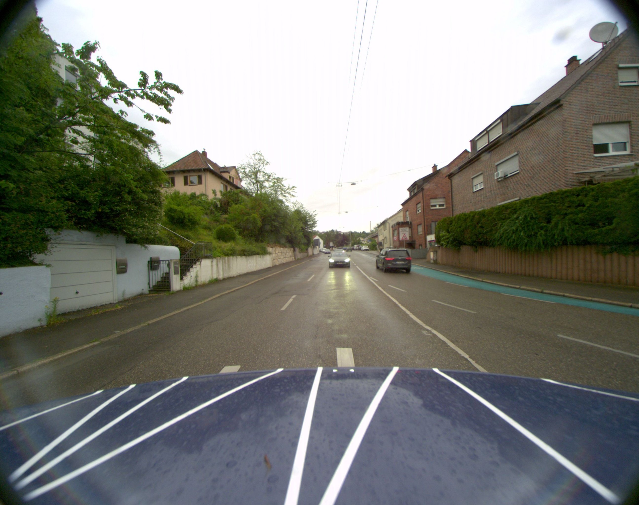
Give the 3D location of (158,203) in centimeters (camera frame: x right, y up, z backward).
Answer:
(-662, 212, -914)

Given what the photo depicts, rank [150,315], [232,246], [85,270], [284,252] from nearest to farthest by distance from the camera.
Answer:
[150,315] < [85,270] < [232,246] < [284,252]

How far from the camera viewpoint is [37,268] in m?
5.70

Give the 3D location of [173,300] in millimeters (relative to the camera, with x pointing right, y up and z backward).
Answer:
(-5911, -1810, -8988)

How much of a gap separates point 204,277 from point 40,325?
6.83 m

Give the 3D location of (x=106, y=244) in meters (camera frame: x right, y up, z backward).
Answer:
(-7.93, 0.40, -8.31)

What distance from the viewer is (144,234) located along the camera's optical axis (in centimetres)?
833

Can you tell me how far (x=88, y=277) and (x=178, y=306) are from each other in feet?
9.74

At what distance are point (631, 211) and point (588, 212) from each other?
3.41 ft

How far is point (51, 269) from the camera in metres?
6.56

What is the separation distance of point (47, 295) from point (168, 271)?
5576mm

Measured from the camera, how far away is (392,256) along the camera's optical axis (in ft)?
45.8

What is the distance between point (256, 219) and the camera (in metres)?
19.7

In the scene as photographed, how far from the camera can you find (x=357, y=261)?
90.1ft

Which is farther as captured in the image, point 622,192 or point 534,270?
point 534,270

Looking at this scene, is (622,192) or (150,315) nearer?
(150,315)

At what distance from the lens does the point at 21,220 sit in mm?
5017

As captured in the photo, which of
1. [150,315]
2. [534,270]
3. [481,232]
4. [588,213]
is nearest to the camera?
[150,315]

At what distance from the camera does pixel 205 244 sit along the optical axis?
12.4 meters

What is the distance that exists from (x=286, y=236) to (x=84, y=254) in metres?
27.1

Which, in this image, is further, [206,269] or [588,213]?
[206,269]

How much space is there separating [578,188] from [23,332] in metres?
21.2

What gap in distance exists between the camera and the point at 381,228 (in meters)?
57.2
